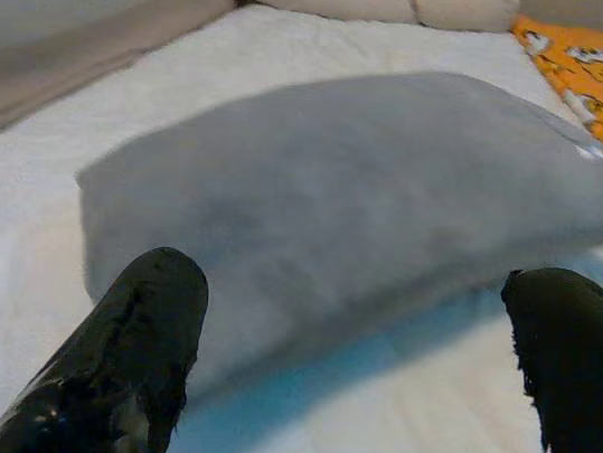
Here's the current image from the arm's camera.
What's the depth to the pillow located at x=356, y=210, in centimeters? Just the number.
25.1
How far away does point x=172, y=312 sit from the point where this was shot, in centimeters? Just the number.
8.2
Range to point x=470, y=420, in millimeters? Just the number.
290
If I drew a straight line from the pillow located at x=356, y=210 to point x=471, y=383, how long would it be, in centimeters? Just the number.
15.9
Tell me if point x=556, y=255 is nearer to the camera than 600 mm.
yes
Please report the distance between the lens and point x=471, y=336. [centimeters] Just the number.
33.8
